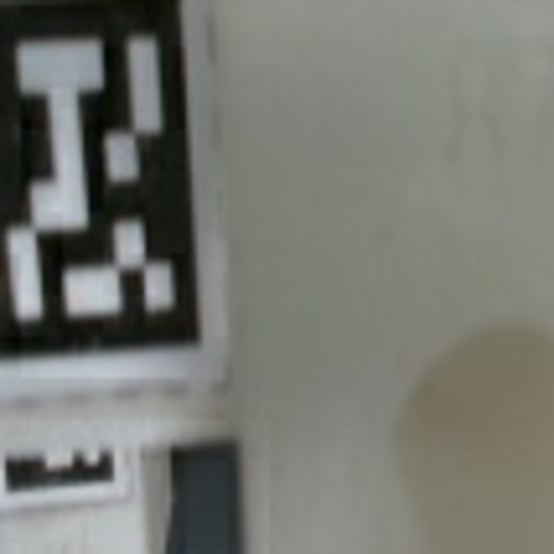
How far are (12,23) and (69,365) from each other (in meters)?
0.019

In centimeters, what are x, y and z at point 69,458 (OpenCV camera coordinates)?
(-3.9, 1.9, 16.6)

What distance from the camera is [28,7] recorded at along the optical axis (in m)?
0.076

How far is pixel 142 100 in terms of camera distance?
3.04 inches

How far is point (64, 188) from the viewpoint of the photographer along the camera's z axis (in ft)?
0.260

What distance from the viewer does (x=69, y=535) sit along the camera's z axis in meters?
0.168

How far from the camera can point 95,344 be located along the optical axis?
8.1 centimetres

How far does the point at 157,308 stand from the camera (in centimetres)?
8.0

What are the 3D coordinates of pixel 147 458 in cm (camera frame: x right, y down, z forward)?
(-2.5, 2.0, 17.1)

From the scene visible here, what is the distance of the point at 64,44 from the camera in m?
0.077

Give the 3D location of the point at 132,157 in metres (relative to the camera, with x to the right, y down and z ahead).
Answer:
(-0.013, -0.006, 0.078)

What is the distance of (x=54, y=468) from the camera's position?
0.545 feet

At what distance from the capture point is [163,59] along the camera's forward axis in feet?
0.250
